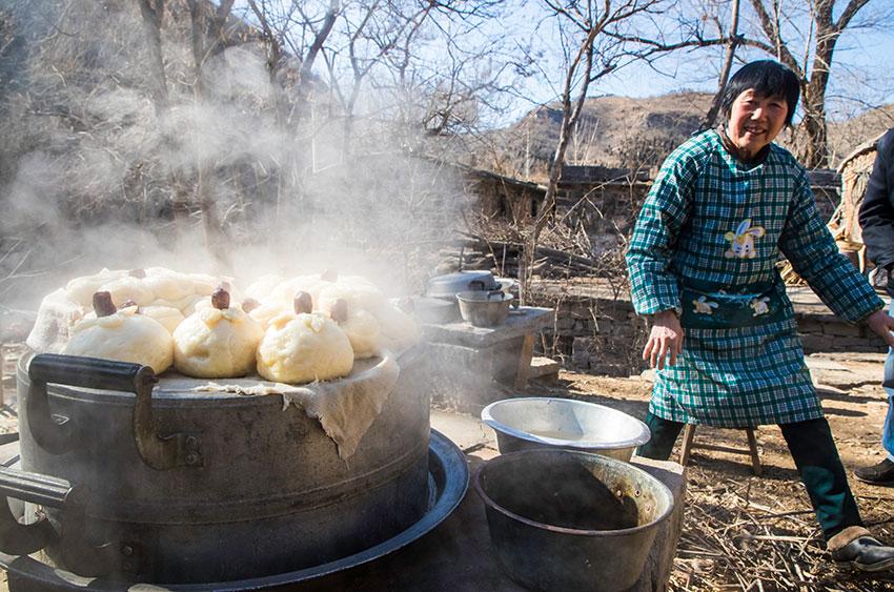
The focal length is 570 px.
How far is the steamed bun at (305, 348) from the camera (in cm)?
164.4
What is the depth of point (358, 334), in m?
1.93
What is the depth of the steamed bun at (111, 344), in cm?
163.1
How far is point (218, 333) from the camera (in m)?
1.68
